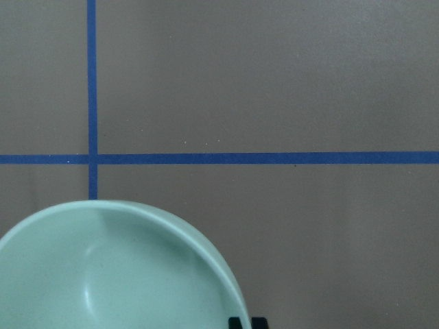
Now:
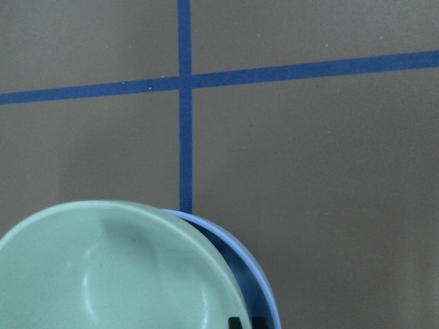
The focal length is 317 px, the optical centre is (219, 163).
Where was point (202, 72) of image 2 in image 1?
[104, 153]
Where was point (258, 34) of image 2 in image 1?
[143, 130]
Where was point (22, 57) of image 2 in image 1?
out of view
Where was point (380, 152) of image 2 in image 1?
[218, 218]
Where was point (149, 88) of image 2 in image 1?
[68, 161]
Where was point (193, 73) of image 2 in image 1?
[98, 153]
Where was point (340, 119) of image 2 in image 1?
[194, 194]
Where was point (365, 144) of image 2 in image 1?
[209, 212]
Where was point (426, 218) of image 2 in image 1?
[244, 264]
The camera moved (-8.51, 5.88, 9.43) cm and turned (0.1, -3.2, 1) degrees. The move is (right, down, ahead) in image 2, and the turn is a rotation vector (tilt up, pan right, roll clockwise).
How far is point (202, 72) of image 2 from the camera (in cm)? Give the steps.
In image 1: (104, 153)
Lens distortion: small
Corrected for the turn = (104, 153) rotated by (-0.1, 3.2, -1) degrees = (124, 156)
Parallax in y = 156 − 72 = 84 px
Pixels from centre = 156 − 163 = -7 px
Depth = (focal length × move down − pixels from centre × move ahead) / parallax = (317 × 5.88 − (-7) × 9.43) / 84 = (1863.96 − (-66.01)) / 84 = 1929.97 / 84 = 23.0 cm
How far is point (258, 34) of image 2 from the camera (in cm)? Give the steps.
In image 1: (143, 130)
Lens distortion: small
Corrected for the turn = (143, 130) rotated by (-0.1, 3.2, -1) degrees = (161, 132)
Parallax in y = 132 − 34 = 98 px
Pixels from centre = 132 − 163 = -31 px
Depth = (focal length × move down − pixels from centre × move ahead) / parallax = (317 × 5.88 − (-31) × 9.43) / 98 = (1863.96 − (-292.33)) / 98 = 2156.29 / 98 = 22.0 cm
